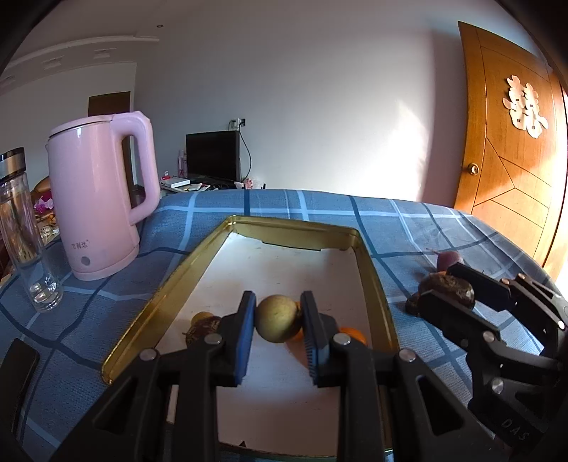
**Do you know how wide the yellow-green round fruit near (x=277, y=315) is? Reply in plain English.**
The yellow-green round fruit near (x=277, y=315) has a width of 2.3 cm.

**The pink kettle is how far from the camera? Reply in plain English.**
The z-distance from the camera to the pink kettle is 21.8 cm.

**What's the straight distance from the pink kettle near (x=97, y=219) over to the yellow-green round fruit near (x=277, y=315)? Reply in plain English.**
The yellow-green round fruit near (x=277, y=315) lies at a distance from the pink kettle near (x=97, y=219) of about 27.9 cm.

